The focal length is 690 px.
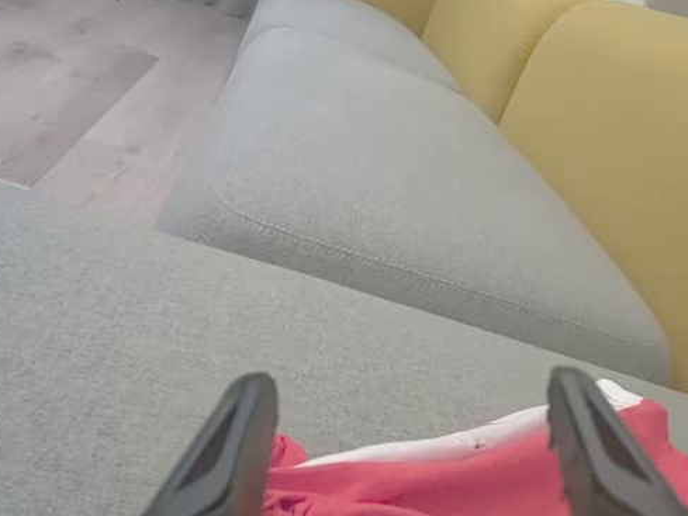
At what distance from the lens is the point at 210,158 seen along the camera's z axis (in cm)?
74.6

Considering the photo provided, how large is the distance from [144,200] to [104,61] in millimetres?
936

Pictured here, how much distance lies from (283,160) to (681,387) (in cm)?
52.5

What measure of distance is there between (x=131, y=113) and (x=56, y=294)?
154.8 cm

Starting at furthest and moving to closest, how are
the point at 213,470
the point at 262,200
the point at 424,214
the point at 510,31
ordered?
the point at 510,31
the point at 424,214
the point at 262,200
the point at 213,470

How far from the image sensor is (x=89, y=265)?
0.39 meters

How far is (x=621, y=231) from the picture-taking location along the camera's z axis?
1.00 metres

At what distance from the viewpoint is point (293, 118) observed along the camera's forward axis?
86.6 cm

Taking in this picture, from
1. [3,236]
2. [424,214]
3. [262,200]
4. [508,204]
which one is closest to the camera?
[3,236]

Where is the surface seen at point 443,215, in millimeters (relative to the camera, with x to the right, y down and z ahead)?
(107, -44, 736)

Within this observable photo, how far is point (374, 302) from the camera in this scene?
49.0 centimetres

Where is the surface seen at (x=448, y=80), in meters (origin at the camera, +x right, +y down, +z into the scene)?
(0.274, -0.457, 1.831)

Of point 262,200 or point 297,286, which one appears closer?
point 297,286

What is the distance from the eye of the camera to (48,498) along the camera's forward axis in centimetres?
23.9

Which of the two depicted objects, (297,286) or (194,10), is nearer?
(297,286)

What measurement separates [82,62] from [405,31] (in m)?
1.02

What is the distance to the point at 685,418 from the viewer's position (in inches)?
18.57

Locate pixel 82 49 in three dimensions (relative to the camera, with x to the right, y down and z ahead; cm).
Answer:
(-76.1, -60.4, 215.6)

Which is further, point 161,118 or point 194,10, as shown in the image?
point 194,10

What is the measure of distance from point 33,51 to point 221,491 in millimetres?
2137

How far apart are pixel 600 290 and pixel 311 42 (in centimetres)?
89.7

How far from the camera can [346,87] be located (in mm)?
1125

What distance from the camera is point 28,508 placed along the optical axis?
234mm
